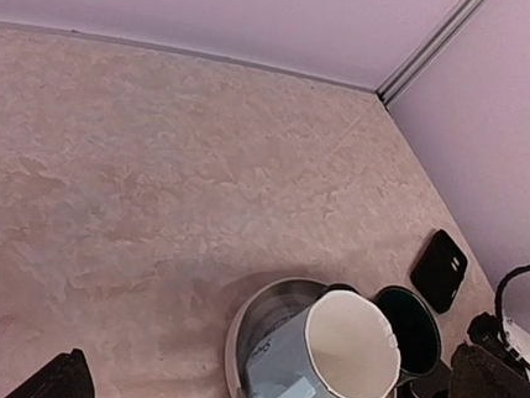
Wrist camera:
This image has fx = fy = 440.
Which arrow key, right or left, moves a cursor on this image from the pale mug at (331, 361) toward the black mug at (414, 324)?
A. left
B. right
B.
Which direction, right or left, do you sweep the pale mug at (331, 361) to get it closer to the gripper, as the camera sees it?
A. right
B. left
B.
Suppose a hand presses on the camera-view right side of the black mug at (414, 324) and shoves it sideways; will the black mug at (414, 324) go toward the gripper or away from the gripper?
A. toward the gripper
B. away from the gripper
A.
